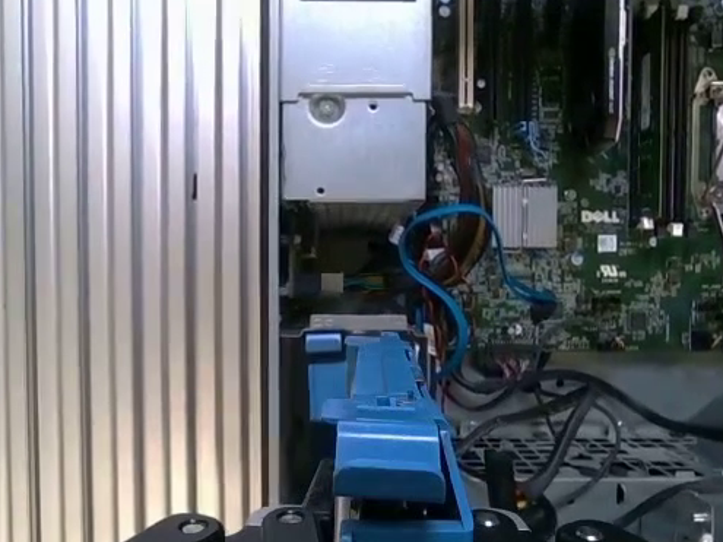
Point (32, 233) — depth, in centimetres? 41.0 centimetres
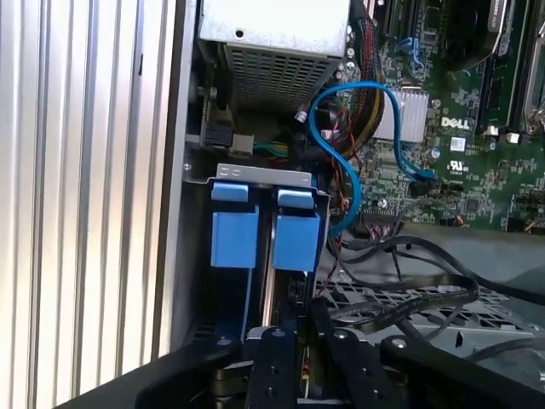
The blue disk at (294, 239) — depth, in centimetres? 16.0 centimetres
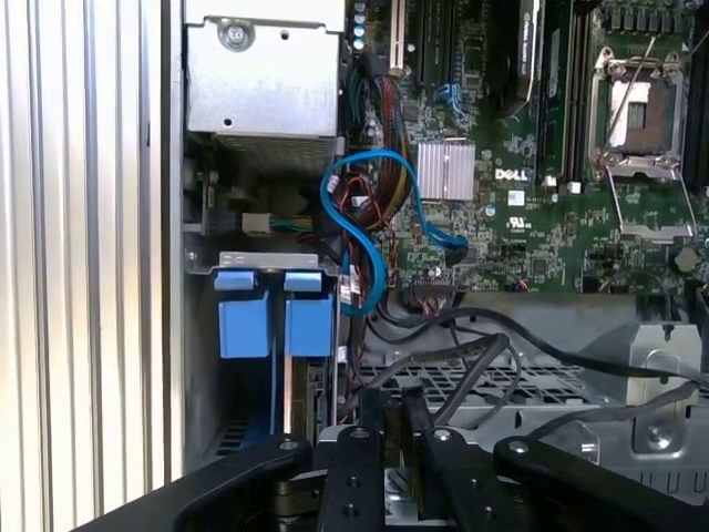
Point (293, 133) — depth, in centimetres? 18.6 centimetres
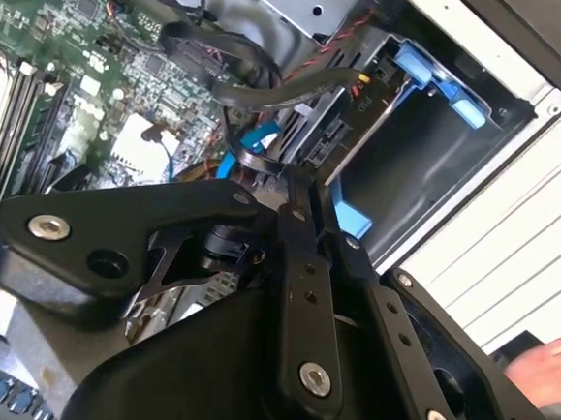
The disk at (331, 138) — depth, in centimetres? 18.2 centimetres
